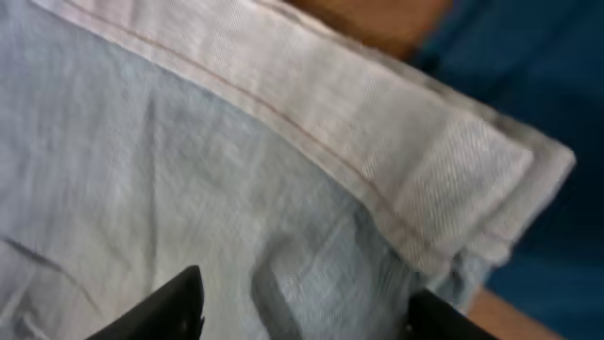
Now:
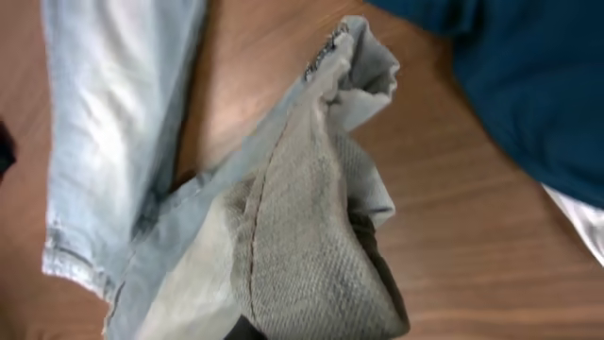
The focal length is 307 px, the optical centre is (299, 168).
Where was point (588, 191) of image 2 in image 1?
out of view
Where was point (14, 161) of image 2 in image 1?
out of view
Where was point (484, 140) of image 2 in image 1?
out of view
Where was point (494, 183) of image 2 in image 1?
out of view
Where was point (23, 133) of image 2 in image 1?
out of view
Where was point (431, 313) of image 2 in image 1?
out of view
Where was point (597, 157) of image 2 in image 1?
out of view
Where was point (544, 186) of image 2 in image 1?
out of view
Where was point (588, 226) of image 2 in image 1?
out of view
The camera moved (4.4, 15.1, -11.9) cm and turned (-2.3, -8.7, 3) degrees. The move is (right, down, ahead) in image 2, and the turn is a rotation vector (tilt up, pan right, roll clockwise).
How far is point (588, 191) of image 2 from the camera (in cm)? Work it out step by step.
In image 1: out of view, so can't triangulate
Estimated depth: about 18.1 cm
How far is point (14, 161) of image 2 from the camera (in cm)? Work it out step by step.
In image 1: out of view, so can't triangulate
Estimated depth: about 49.4 cm
